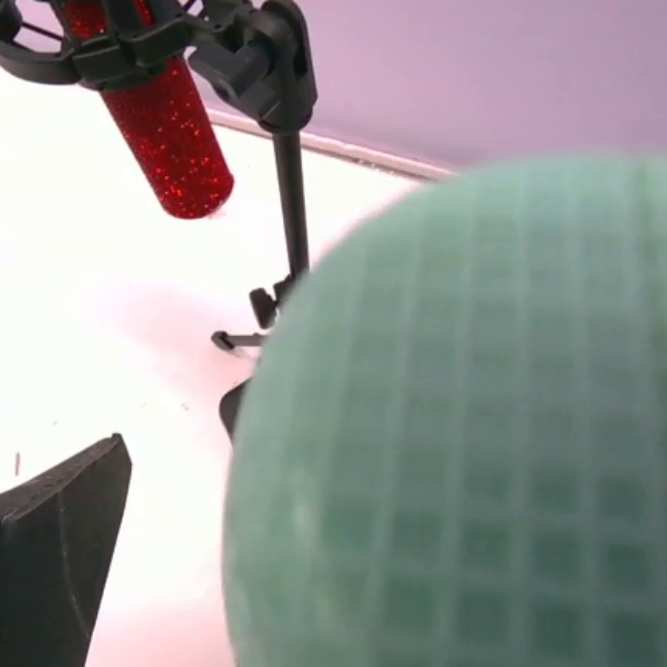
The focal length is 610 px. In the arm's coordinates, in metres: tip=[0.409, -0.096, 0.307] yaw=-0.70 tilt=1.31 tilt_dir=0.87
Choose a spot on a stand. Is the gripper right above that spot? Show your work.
Stand: at (253, 50)
Where the gripper would land: (318, 582)
Error right in the image ≈ -0.013 m
Error up in the image ≈ 0.116 m
Image right, in the arm's axes = (cos(yaw), sin(yaw)) = (cos(-0.70), sin(-0.70)) = (0.765, -0.644)
Image up, in the arm's axes = (-sin(yaw), cos(yaw)) = (0.644, 0.765)
Move = error right × image right + error up × image up = -0.013 × (0.765, -0.644) + 0.116 × (0.644, 0.765) = (0.065, 0.097) m
New position = tip + move = (0.409, -0.096) + (0.065, 0.097) = (0.474, 0.001) m
Distance to move = √(0.065² + 0.097²) = 0.117 m
Lined up (within 0.02 m)? 0.117 ≥ 0.02, so no
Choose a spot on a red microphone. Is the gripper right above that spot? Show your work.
Red microphone: at (160, 115)
Where the gripper would land: (318, 582)
Error right in the image ≈ -0.060 m
Error up in the image ≈ 0.156 m
Image right, in the arm's axes = (cos(yaw), sin(yaw)) = (cos(-0.70), sin(-0.70)) = (0.765, -0.644)
Image up, in the arm's axes = (-sin(yaw), cos(yaw)) = (0.644, 0.765)
Move = error right × image right + error up × image up = -0.060 × (0.765, -0.644) + 0.156 × (0.644, 0.765) = (0.055, 0.158) m
New position = tip + move = (0.409, -0.096) + (0.055, 0.158) = (0.464, 0.062) m
Distance to move = √(0.055² + 0.158²) = 0.167 m
Lined up (within 0.02 m)? 0.167 ≥ 0.02, so no
